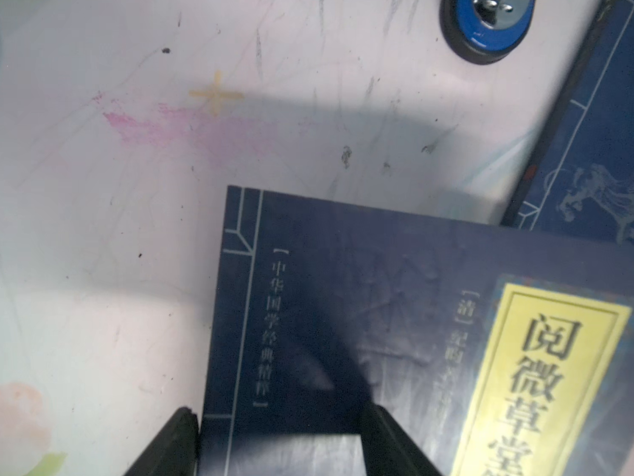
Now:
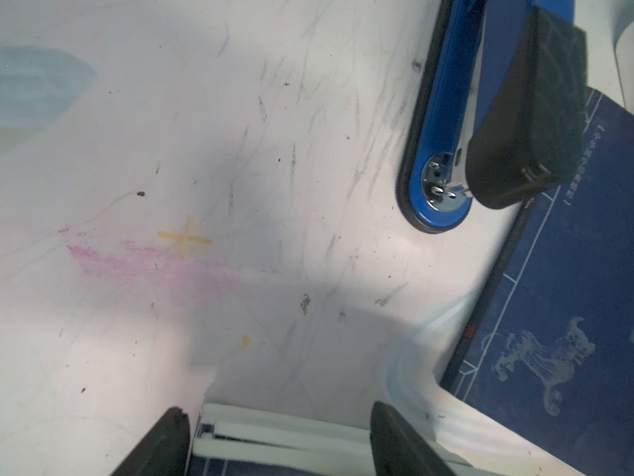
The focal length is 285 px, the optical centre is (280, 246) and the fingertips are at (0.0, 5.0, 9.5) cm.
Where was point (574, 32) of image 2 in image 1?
out of view
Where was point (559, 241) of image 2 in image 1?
out of view
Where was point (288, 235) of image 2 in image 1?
[322, 82]
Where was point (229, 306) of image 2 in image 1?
[268, 163]
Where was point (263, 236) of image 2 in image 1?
[296, 85]
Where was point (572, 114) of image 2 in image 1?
out of view
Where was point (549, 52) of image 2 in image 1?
out of view
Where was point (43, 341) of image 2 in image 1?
[96, 211]
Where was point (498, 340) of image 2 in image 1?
[564, 177]
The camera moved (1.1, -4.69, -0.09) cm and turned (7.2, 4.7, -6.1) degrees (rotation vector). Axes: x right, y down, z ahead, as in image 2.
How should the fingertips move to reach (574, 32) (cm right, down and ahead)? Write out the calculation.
Match in image 1: out of view, so can't triangulate
Depth: about 10.6 cm
Right of the camera: about 10.9 cm
Down from the camera: about -7.4 cm
Offset = (right, down, depth) - fingertips = (10.9, -7.4, 10.6) - (0.0, 5.0, 9.5) = (10.9, -12.4, 1.1) cm
If I closed now, would that point be between the fingertips? no
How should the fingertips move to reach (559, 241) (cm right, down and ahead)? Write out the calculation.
Match in image 1: out of view, so can't triangulate
Depth: about 16.2 cm
Right of the camera = (x - centre x) * depth / focal length = (559 - 280) * 16.2 / 285 = 15.9 cm
Down from the camera = (y - centre y) * depth / focal length = (241 - 246) * 16.2 / 285 = -0.3 cm
Offset = (right, down, depth) - fingertips = (15.9, -0.3, 16.2) - (0.0, 5.0, 9.5) = (15.9, -5.3, 6.7) cm
If I closed now, would that point be between the fingertips? no
